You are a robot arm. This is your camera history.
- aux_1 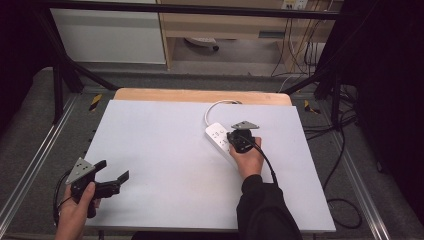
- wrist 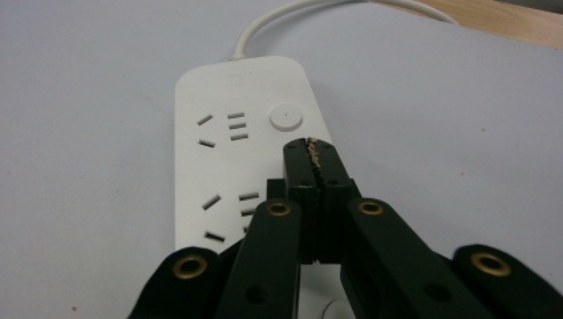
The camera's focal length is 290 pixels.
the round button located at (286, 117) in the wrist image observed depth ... 13.1 cm
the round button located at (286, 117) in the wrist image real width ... 1.4 cm
